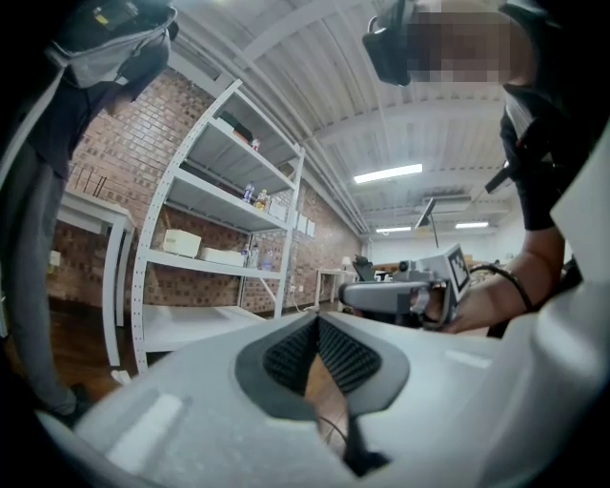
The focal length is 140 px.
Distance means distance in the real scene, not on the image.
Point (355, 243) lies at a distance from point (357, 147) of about 3.16 meters.
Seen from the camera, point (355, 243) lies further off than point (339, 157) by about 2.22 meters.
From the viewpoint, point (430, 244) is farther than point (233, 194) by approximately 2.61 meters.
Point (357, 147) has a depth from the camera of 2.22 meters.
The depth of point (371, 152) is 2.27 meters.
